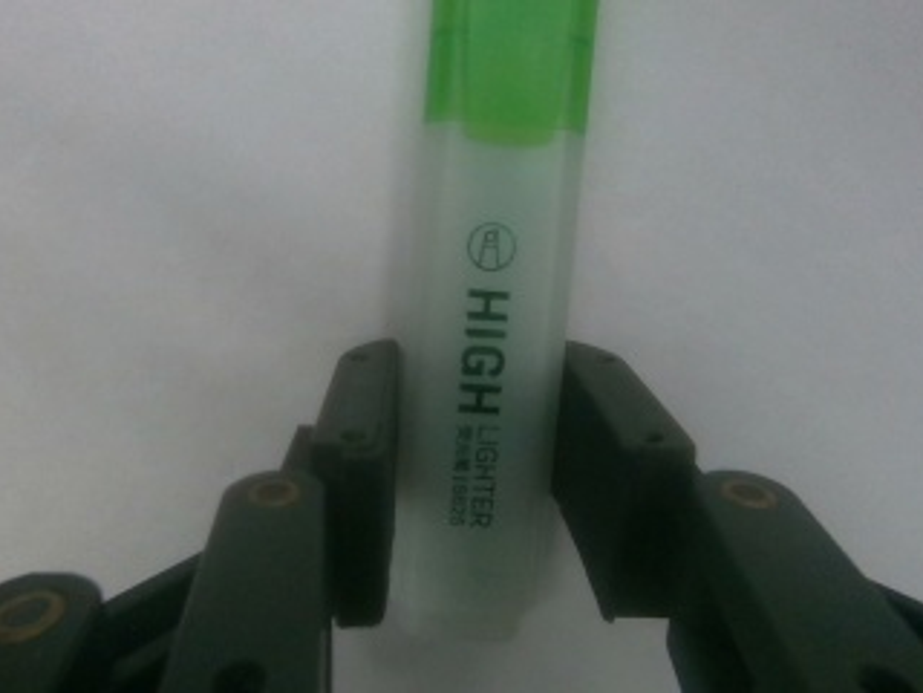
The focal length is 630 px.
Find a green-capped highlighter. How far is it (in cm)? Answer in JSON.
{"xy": [483, 339], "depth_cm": 8.5}
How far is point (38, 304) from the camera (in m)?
0.11
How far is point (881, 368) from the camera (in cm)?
11.6
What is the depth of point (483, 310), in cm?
8.5
